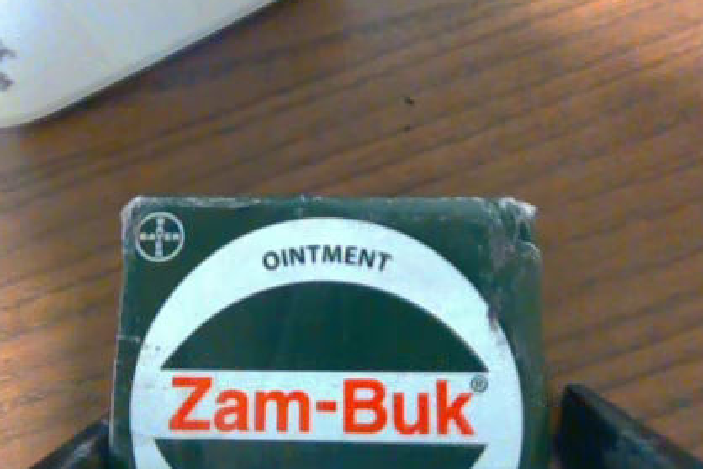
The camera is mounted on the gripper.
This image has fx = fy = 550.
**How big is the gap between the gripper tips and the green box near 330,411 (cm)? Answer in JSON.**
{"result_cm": 2.1}

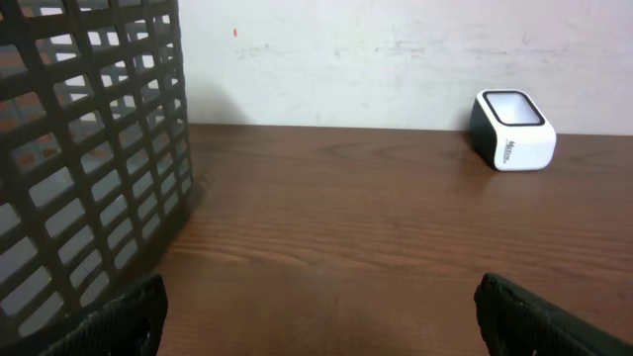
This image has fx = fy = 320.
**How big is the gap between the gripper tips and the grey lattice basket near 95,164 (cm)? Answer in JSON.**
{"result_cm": 20.2}

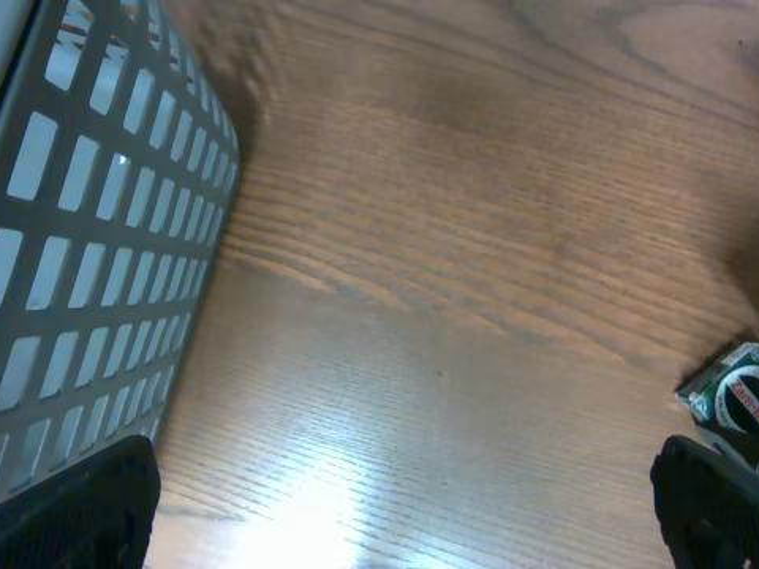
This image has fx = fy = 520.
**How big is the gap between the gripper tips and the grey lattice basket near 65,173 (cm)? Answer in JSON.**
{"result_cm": 15.8}

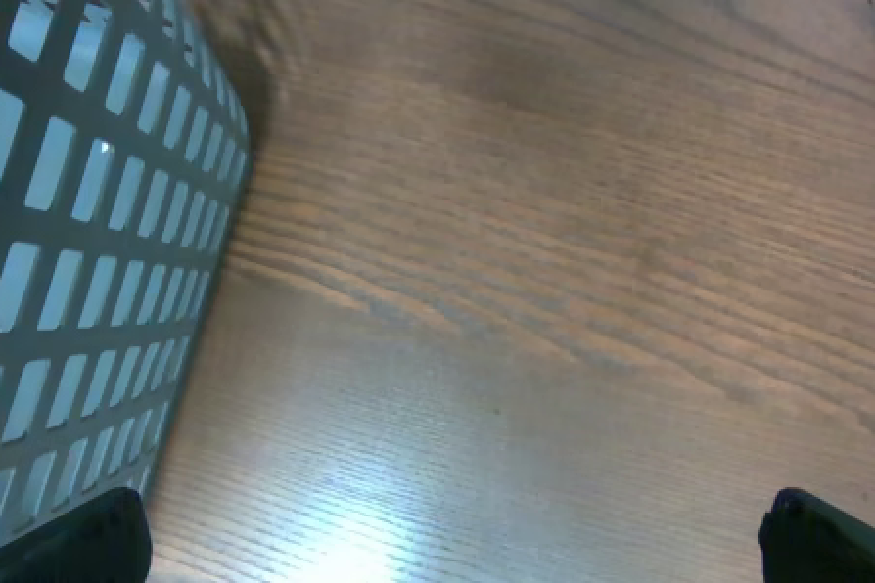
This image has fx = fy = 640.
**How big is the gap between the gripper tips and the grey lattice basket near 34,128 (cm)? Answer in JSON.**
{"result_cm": 15.7}

